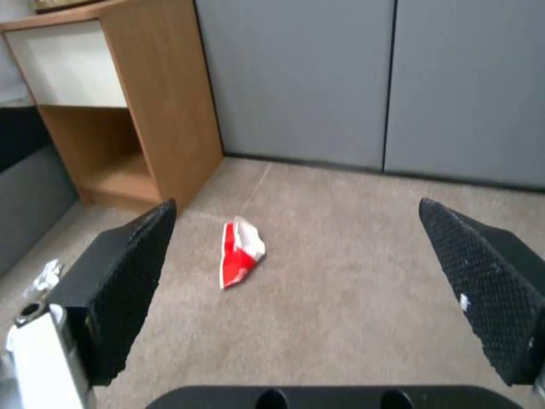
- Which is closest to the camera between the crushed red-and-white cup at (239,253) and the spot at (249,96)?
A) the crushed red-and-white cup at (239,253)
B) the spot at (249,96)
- A
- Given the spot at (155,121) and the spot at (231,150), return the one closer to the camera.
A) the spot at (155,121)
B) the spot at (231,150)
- A
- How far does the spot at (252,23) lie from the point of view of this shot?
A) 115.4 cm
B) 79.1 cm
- B
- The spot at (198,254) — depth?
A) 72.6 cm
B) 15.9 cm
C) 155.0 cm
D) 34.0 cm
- A
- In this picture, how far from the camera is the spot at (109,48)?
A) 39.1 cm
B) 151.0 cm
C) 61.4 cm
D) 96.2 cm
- C
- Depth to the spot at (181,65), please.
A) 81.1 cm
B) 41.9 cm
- A
